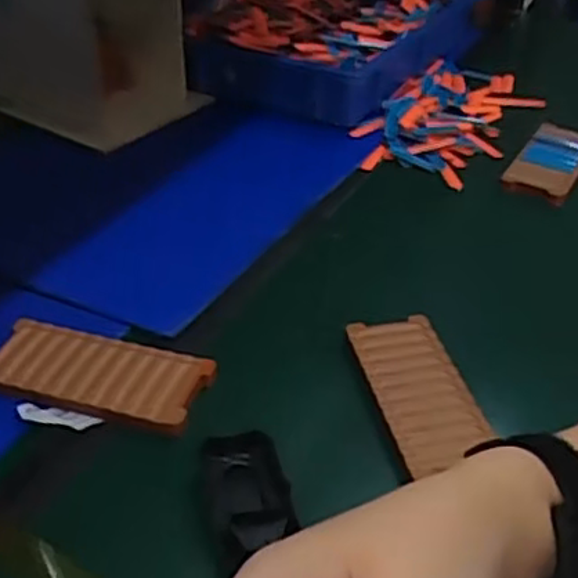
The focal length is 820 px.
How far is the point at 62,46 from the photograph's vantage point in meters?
1.087

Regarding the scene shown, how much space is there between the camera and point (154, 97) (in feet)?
3.800

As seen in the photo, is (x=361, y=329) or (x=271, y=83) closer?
(x=361, y=329)

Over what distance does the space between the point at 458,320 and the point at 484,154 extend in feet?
2.713

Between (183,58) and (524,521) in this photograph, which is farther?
(183,58)

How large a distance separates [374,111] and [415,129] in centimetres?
8.4

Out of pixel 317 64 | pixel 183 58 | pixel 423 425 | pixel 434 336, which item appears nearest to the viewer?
pixel 423 425

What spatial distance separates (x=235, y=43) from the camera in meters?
1.058

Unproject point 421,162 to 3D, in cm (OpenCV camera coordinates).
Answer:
(16.2, -15.4, 99.4)

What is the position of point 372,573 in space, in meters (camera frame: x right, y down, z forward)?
(0.024, 0.079, 0.227)

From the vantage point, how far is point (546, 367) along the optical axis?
76.07 inches

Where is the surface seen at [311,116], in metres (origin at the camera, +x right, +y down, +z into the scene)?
(0.031, -0.224, 1.068)

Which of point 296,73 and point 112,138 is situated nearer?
point 296,73

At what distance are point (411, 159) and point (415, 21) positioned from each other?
0.913 feet

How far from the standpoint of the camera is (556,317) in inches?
73.32

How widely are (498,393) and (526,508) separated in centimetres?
171.9

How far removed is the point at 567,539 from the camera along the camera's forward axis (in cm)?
27.5

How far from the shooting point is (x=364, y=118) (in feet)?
3.544

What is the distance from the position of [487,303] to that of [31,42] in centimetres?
108.6

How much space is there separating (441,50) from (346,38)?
19.0 cm

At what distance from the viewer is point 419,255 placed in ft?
5.180

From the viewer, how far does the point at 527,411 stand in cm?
195.7

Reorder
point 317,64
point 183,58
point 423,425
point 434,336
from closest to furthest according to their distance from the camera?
point 423,425 < point 434,336 < point 317,64 < point 183,58
